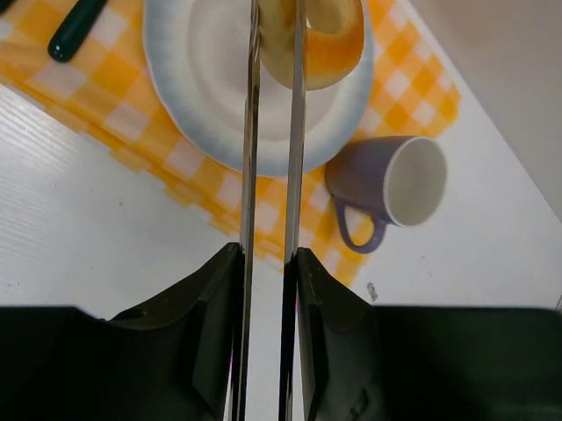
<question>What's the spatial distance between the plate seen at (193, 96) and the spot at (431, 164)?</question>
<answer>21.8 cm.</answer>
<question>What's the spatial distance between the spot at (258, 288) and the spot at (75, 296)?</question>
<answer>16.8 cm.</answer>
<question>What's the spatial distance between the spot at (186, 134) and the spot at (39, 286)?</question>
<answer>16.5 cm.</answer>
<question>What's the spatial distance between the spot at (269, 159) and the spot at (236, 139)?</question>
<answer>3.2 cm.</answer>
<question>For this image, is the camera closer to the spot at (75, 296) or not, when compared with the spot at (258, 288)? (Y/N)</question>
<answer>Y.</answer>
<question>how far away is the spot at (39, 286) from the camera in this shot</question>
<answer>26.5 cm.</answer>
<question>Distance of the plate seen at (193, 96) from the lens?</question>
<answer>25.9 cm.</answer>
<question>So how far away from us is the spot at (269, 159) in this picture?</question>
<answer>29.4 cm.</answer>
